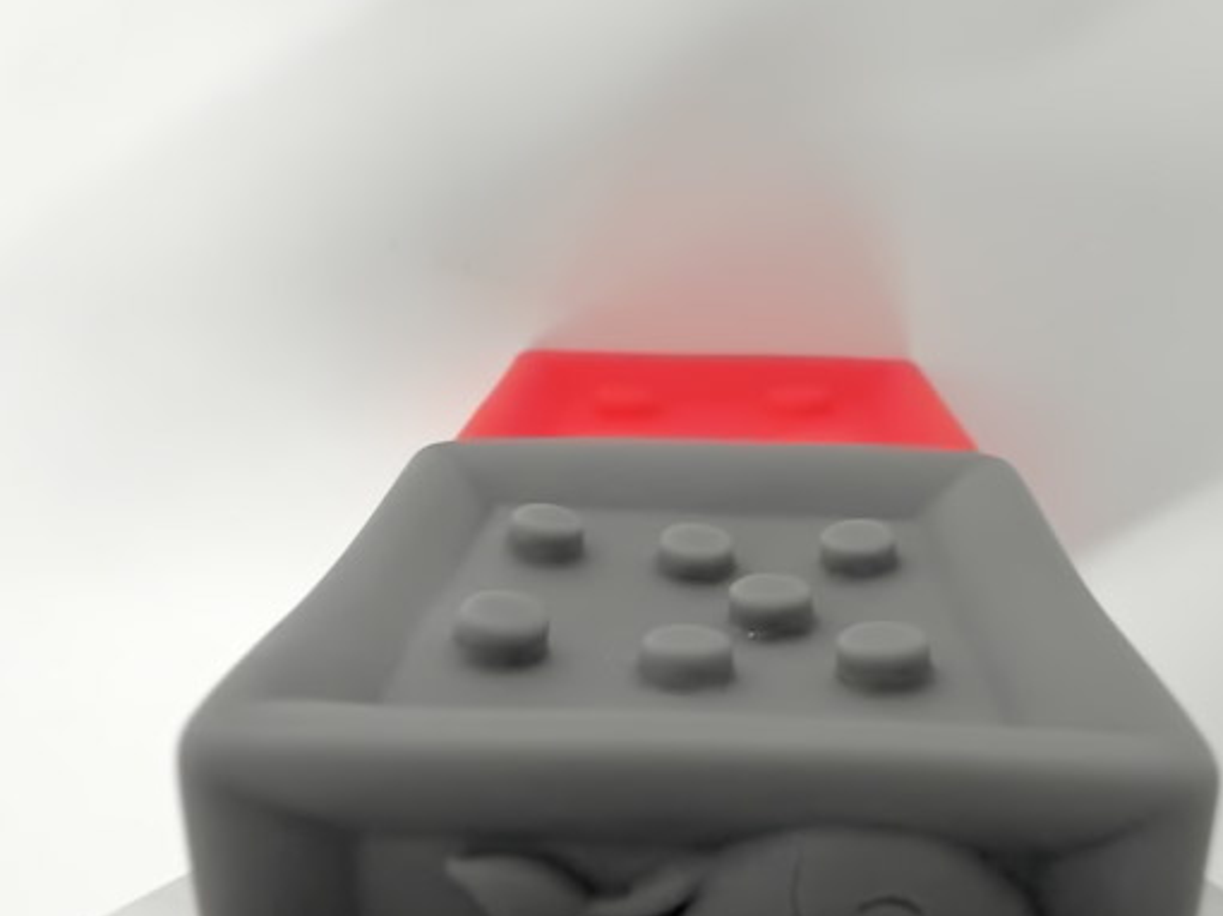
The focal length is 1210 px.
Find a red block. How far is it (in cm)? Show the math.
Pixel: (552, 394)
Opposite edges: (491, 393), (944, 404)
Size in the image = √((944 − 491)² + (404 − 393)²) = 453 px
Actual size ≈ 5.6 cm
Depth = focal length × actual size ÷ size in the image = 1210 × 5.6 ÷ 453 = 15.0 cm
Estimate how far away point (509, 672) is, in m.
0.076
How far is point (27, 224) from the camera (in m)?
0.163
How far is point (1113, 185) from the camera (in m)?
0.159
